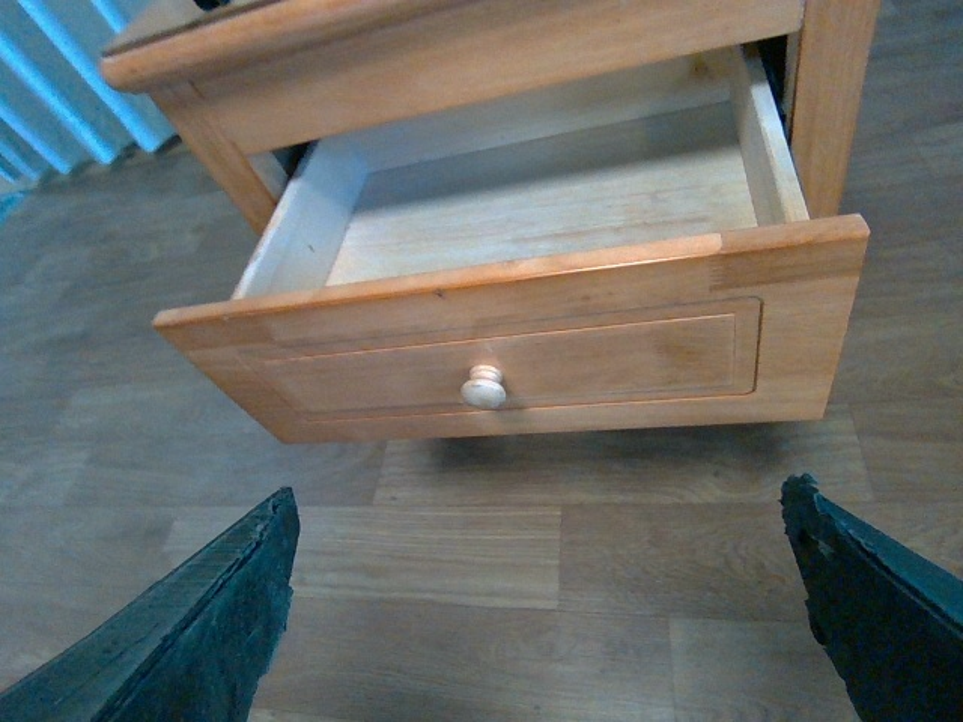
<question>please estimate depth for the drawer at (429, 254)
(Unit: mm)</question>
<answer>478</answer>
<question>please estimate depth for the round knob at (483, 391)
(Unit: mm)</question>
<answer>325</answer>
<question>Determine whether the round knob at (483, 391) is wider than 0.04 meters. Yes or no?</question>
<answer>No</answer>
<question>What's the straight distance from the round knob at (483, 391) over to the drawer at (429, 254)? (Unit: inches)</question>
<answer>7.5</answer>
